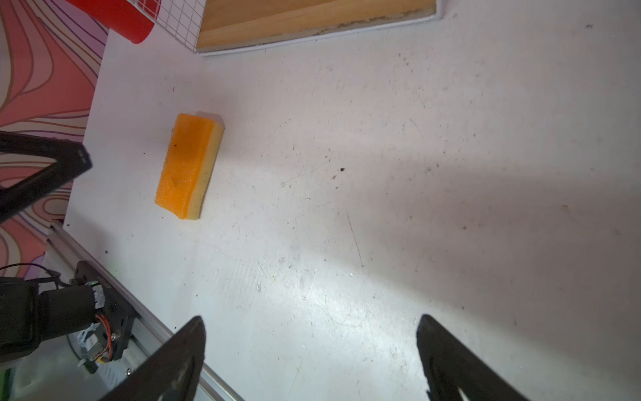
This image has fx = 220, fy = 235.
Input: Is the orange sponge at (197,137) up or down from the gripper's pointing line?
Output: Up
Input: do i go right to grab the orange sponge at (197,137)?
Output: No
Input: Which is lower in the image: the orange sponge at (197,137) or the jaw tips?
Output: The jaw tips
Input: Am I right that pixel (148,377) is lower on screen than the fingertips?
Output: Yes
